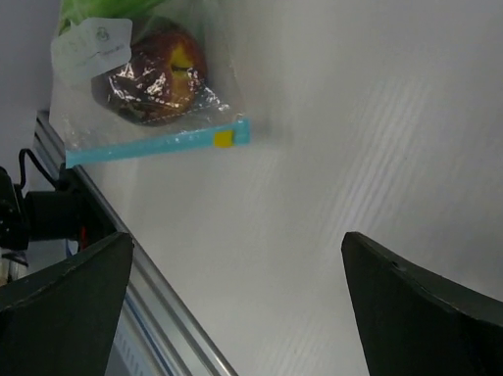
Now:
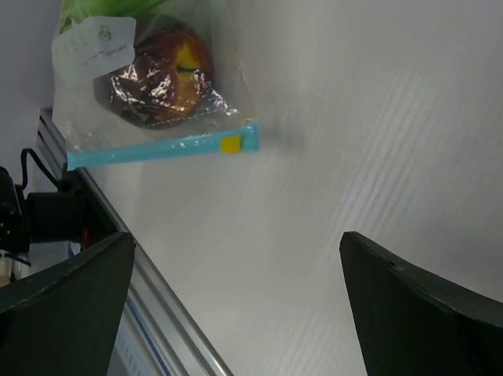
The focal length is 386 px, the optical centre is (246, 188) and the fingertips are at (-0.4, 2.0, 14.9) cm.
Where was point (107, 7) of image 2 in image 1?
[104, 9]
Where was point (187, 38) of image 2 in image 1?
[181, 38]
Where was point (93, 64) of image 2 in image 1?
[91, 63]
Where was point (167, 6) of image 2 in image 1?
[162, 8]
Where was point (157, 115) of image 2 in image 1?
[153, 111]
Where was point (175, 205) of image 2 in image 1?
[171, 200]
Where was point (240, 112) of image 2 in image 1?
[231, 107]
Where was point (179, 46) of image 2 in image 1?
[174, 46]
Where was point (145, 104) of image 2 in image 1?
[141, 101]
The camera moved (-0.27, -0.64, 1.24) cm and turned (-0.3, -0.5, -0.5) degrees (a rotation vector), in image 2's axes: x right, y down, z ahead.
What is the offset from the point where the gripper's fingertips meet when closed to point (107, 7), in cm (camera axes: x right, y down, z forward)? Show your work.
In image 1: (104, 9)
Lens distortion: small
Without the rotation = (104, 9) rotated by (0.3, 0.5, 0.5) degrees = (109, 6)
Disparity in x = 109 - 107 = 2 px, too small to triangulate
Depth by eye ≈ 23.9 cm
Right of the camera ≈ -8.7 cm
Down from the camera ≈ -11.4 cm
Offset = (right, down, depth) - fingertips = (-8.7, -11.4, 23.9) - (-0.4, 2.0, 14.9) = (-8.3, -13.4, 9.0) cm
Between the fingers? no
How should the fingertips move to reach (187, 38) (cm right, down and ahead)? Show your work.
In image 1: (181, 38)
Lens distortion: small
Without the rotation = (181, 38) rotated by (0.3, 0.5, 0.5) degrees = (186, 35)
Disparity in y = 35 - 38 = -3 px, too small to triangulate
Depth by eye ≈ 24.5 cm
Right of the camera = (x - centre x) * depth / focal length = (187 - 246) * 24.5 / 386 = -3.7 cm
Down from the camera = (y - centre y) * depth / focal length = (38 - 188) * 24.5 / 386 = -9.5 cm
Offset = (right, down, depth) - fingertips = (-3.7, -9.5, 24.5) - (-0.4, 2.0, 14.9) = (-3.3, -11.5, 9.6) cm
Between the fingers? no
